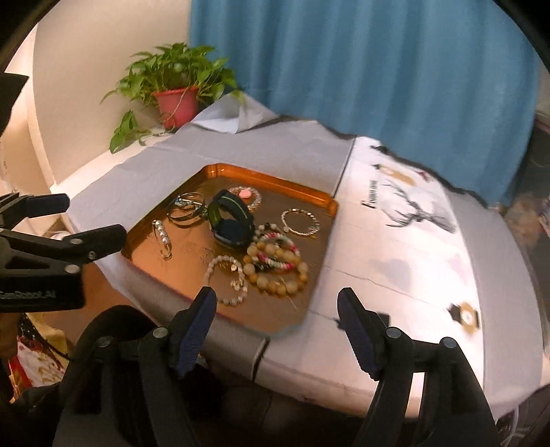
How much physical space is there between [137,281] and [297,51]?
70.6cm

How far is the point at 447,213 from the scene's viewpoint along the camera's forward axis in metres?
0.40

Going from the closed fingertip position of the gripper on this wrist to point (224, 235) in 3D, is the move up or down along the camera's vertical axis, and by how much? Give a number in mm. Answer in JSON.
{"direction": "up", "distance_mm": 33}

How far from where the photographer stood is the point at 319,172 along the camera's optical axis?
433 millimetres

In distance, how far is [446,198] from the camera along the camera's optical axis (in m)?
0.45

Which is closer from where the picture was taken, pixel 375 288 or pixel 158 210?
pixel 375 288

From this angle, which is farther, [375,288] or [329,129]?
[329,129]

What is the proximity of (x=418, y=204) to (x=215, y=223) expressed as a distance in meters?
0.43

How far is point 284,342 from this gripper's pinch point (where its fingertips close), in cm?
9.1

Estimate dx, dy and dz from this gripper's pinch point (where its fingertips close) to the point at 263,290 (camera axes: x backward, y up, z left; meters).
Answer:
(-0.097, -0.027, 0.015)

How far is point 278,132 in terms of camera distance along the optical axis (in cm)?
59.6

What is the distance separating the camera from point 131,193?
1.084 ft

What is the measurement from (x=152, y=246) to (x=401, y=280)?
0.34 metres

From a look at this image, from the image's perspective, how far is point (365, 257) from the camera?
27.4 cm

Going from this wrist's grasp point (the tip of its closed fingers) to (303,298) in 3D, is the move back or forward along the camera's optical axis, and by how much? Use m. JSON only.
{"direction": "forward", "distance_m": 0.094}

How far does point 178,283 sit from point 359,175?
0.43m

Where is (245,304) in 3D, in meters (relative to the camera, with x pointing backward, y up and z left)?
(-0.212, -0.076, 0.032)

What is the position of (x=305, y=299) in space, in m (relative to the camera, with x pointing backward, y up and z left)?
(-0.220, -0.072, -0.032)

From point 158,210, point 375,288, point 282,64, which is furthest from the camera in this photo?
point 282,64

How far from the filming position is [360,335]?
0.258 feet

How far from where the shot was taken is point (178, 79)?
0.46m

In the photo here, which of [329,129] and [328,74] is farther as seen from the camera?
[329,129]

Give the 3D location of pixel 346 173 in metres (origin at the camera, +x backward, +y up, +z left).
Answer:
(-0.449, 0.135, -0.161)

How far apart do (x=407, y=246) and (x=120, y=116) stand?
84.6 cm

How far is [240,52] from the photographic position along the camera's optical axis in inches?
20.96

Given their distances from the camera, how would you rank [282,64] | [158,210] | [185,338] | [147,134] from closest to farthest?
1. [185,338]
2. [158,210]
3. [282,64]
4. [147,134]

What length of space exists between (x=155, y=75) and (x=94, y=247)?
606 millimetres
